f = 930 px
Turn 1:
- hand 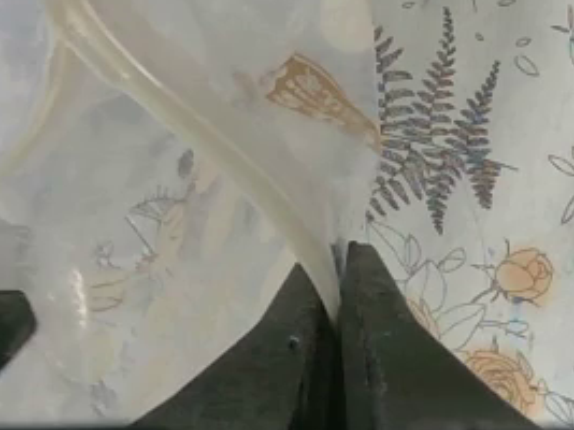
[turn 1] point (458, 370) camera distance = 3.7 inches
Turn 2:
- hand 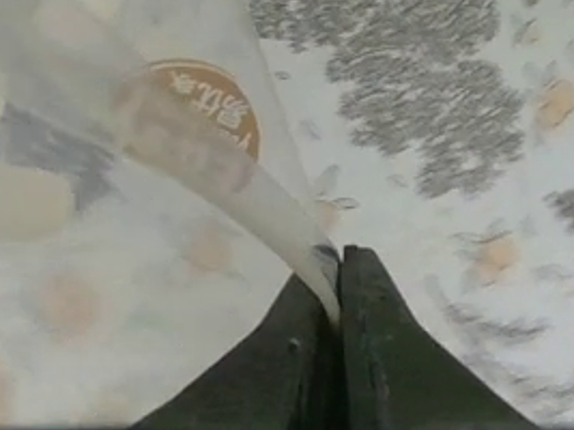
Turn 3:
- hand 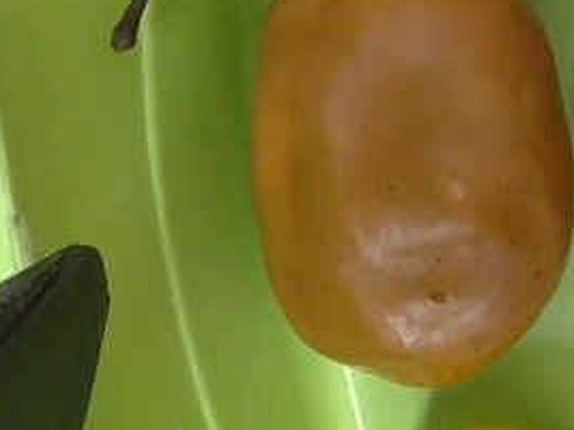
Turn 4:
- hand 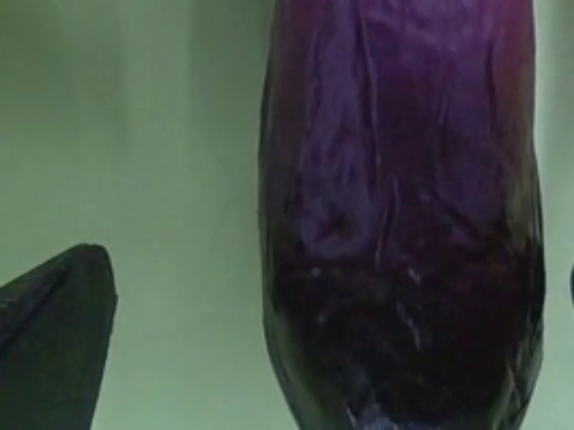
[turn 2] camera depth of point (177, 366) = 11.1 inches
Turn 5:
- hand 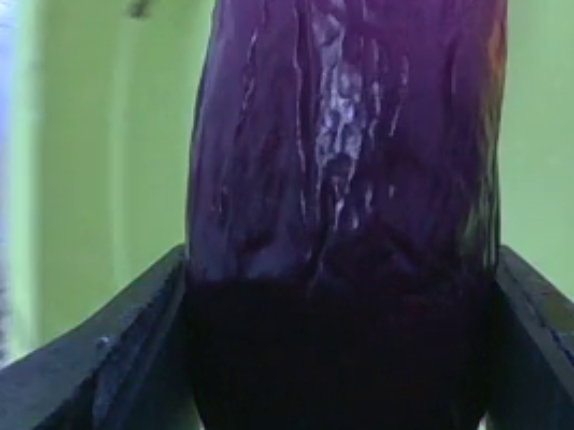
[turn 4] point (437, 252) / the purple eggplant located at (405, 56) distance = 1.0 inches
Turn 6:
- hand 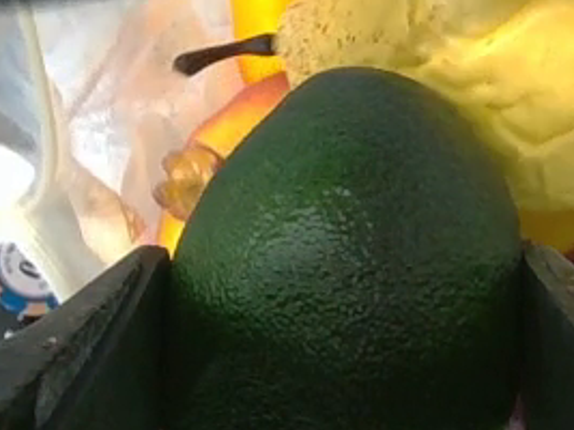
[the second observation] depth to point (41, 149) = 11.1 inches
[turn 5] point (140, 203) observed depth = 11.8 inches
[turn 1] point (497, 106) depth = 12.0 inches
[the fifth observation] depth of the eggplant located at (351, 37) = 4.2 inches
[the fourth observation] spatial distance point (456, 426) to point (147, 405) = 2.7 inches
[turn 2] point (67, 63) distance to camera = 11.2 inches
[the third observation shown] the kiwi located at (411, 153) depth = 6.2 inches
